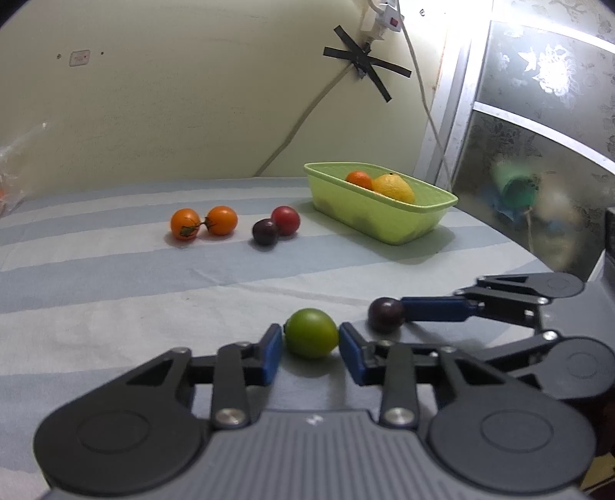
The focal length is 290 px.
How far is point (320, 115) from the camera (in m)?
0.485
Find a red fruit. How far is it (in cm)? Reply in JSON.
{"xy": [287, 219], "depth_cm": 27.1}
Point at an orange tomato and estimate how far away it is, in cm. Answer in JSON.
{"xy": [221, 219], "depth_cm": 25.1}
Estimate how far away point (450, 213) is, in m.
0.474
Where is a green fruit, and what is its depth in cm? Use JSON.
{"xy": [310, 332], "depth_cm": 14.6}
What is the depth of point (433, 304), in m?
0.180
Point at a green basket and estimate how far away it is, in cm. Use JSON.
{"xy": [391, 221], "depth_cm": 28.4}
